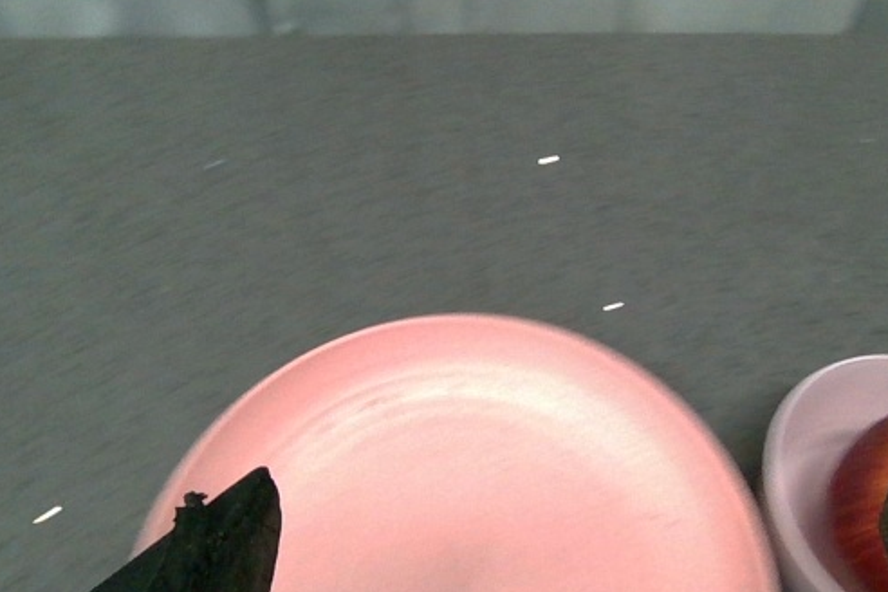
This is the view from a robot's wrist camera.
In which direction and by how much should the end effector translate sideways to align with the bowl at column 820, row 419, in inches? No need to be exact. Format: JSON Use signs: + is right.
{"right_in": 5}
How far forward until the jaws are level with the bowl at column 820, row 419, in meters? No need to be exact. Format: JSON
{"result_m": 0.16}
